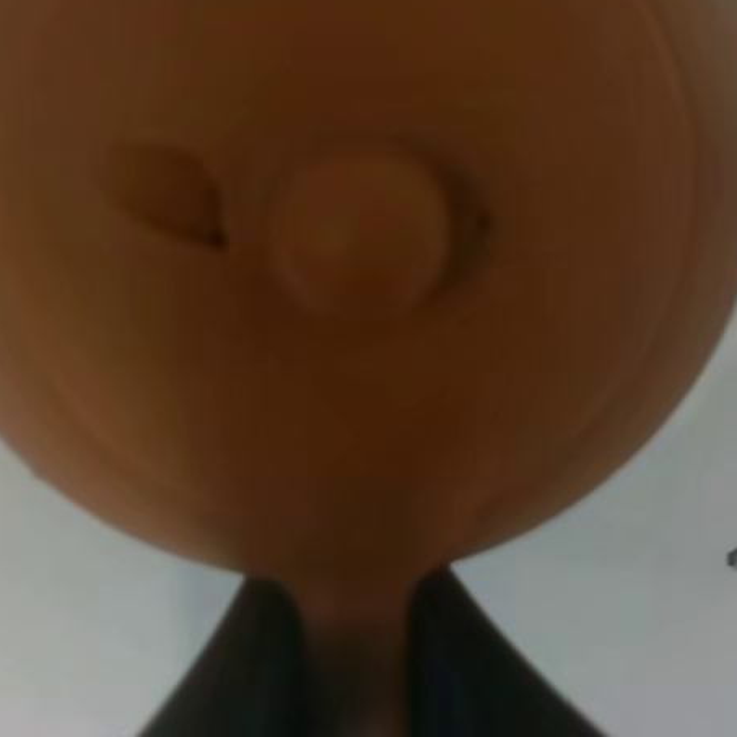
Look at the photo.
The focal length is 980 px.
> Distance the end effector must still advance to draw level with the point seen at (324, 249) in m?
The fingertips would draw level with the point seen at (324, 249) after a forward move of 0.032 m.
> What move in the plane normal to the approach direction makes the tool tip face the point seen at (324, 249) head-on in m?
The gripper is lined up with the point seen at (324, 249) once it moves 0.002 m left and 0.035 m up.
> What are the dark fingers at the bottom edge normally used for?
Gripping and holding objects
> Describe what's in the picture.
A blurry close-up of a round orange-brown object with a raised knob in the middle, with dark gripper fingers at the bottom edge and a pale surface behind.
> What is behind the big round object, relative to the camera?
A plain pale grey-white surface is behind it.
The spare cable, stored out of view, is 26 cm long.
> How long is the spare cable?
The spare cable is 26 cm long.
